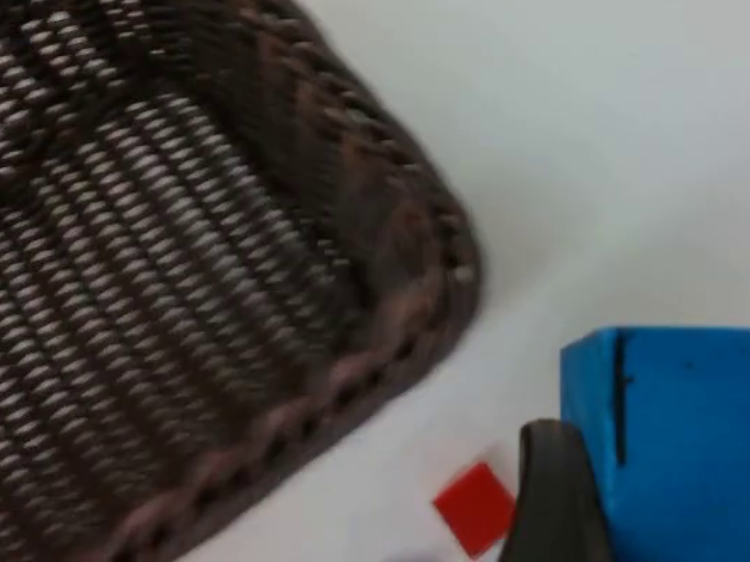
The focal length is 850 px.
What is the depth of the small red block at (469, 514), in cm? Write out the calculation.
Physical span ≈ 2.8 cm
Endpoints: (451, 529), (504, 489)
Span in pixels = √((504 − 451)² + (529 − 489)²) = 66 px
Depth = focal length × physical span ÷ span in pixels = 850 × 2.8 ÷ 66 = 36.1 cm
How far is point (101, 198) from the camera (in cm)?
44.5
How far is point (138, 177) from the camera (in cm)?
44.8
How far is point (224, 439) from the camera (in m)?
0.39
